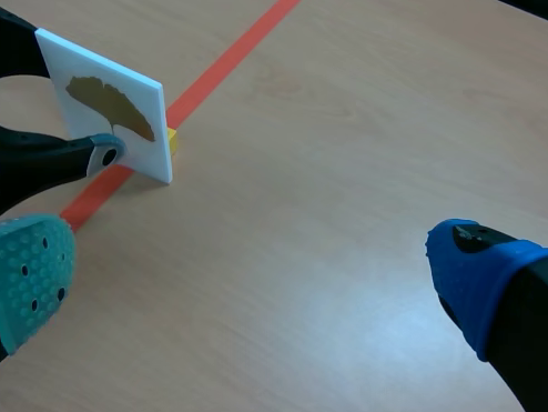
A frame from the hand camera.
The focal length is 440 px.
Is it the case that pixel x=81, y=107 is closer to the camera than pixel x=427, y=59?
yes
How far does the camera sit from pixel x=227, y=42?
454 mm
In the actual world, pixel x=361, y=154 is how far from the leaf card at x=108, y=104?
210 mm
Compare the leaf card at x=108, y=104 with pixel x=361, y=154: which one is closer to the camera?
the leaf card at x=108, y=104
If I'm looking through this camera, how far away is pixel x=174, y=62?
431 mm
